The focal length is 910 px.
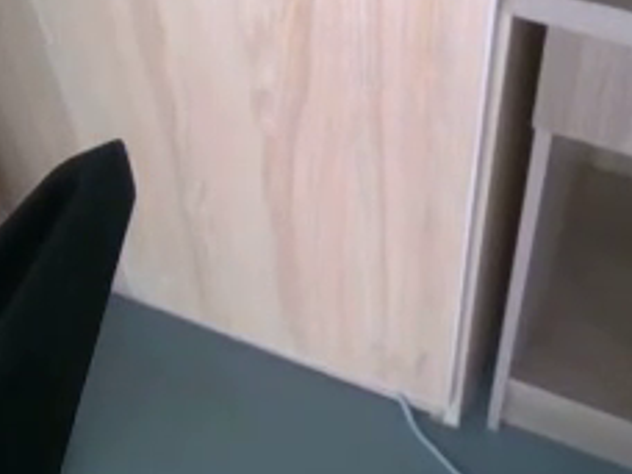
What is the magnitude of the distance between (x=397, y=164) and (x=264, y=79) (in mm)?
132

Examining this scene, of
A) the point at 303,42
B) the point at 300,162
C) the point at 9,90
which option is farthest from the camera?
the point at 9,90

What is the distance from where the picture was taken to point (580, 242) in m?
1.095

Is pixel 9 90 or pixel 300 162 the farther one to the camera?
pixel 9 90

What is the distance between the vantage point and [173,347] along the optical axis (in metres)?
1.177

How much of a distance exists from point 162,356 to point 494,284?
0.470 meters

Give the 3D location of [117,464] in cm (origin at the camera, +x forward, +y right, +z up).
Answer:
(109.5, -22.8, -26.4)

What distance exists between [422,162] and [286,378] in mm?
468

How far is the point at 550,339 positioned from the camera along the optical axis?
40.34 inches

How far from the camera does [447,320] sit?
900 mm

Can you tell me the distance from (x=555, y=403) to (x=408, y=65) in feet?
1.582

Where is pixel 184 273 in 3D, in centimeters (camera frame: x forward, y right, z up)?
(104.5, -14.6, -4.0)

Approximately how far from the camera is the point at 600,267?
42.29 inches

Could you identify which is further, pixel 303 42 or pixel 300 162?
pixel 300 162

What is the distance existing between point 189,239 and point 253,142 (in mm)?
200

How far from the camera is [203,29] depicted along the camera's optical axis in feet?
2.462

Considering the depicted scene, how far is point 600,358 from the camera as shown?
3.300 feet

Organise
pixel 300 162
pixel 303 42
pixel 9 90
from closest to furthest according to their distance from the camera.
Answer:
pixel 303 42
pixel 300 162
pixel 9 90

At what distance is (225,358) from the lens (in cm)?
116.1

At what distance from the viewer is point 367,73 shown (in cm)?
70.9

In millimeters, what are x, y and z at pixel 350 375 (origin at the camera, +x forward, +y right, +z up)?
(1057, 41, -159)

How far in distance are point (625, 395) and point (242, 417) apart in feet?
1.464
